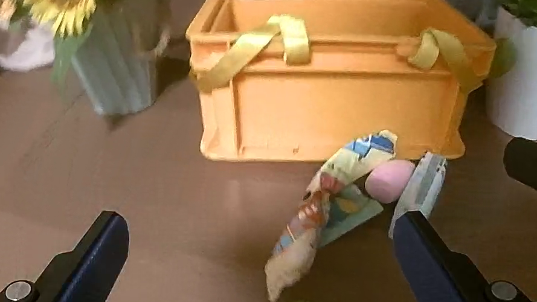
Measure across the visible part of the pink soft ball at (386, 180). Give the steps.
Real size ≈ 4.2 cm
Edge pixels: (376, 199), (399, 159)
Size in pixels = √((399 − 376)² + (199 − 159)²) = 46 px
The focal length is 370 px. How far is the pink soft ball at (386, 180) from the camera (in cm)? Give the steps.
Distance = focal length × real size ÷ size in pixels = 370 × 4.2 ÷ 46 = 33.8 cm
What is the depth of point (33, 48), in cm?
61.3
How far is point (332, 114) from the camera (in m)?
0.352
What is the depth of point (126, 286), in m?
0.263
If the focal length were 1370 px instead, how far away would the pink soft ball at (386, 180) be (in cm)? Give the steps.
Distance = focal length × real size ÷ size in pixels = 1370 × 4.2 ÷ 46 = 125.1 cm
